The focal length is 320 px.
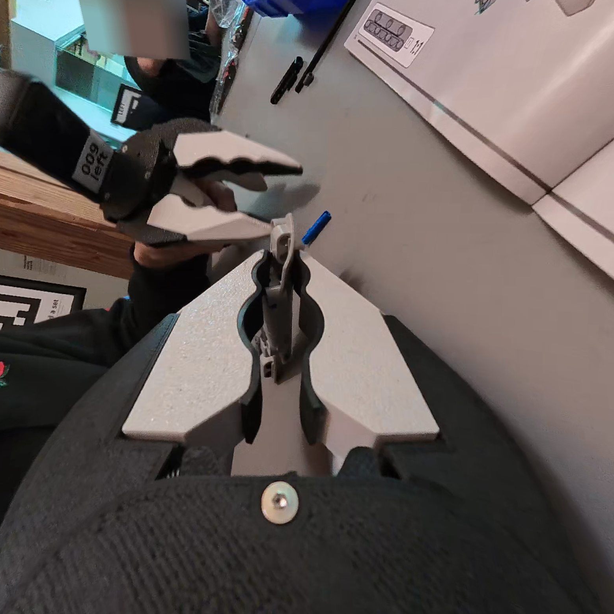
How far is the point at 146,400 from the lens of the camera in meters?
0.068

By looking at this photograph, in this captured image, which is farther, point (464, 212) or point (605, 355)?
point (464, 212)

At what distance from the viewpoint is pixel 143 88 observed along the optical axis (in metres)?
1.118

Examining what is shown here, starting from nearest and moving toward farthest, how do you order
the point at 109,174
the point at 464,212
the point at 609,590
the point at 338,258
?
the point at 609,590 → the point at 464,212 → the point at 338,258 → the point at 109,174

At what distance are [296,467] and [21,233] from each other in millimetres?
907

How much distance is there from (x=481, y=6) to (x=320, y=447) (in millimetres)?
185

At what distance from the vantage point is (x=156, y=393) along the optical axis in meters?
0.070

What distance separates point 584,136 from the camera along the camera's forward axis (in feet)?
0.263

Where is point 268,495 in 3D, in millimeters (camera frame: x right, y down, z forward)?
(-7, 30, 54)

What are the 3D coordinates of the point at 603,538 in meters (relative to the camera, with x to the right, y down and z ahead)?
(0.058, 0.045, 0.072)

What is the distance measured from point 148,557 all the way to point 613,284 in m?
0.104

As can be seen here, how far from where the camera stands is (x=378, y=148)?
159 millimetres

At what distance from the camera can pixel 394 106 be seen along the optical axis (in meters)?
0.155

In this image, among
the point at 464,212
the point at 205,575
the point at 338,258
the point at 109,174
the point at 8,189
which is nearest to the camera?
the point at 205,575

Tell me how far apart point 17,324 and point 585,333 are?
0.970 meters

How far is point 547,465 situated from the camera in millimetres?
81

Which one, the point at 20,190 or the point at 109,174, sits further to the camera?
the point at 20,190

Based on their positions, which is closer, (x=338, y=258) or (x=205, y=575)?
(x=205, y=575)

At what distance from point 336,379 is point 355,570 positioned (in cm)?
3.6

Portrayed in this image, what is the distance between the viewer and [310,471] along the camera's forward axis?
5.88 inches

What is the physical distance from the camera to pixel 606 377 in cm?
7.6

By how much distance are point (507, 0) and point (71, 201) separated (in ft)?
2.976

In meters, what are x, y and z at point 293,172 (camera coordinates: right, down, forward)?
(-0.009, -0.085, 0.192)
